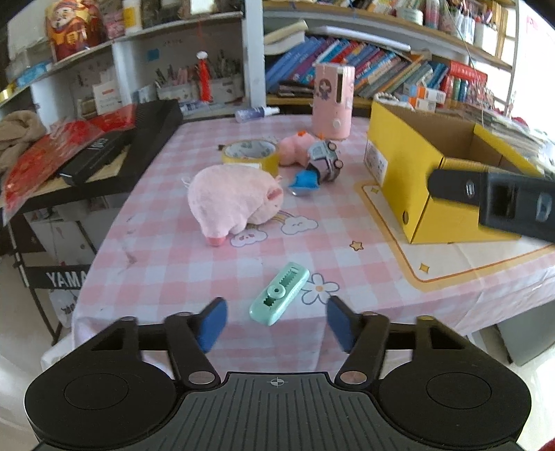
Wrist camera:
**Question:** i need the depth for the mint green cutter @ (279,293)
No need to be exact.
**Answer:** around 9 inches

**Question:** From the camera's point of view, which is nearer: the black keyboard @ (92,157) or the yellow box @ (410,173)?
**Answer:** the yellow box

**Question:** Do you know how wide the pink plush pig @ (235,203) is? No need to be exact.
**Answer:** around 4 inches

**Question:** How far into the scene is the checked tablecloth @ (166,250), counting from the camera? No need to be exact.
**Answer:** around 11 inches

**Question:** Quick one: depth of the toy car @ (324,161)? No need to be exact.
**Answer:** around 14 inches

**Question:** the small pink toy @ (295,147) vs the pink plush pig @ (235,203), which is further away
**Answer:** the small pink toy

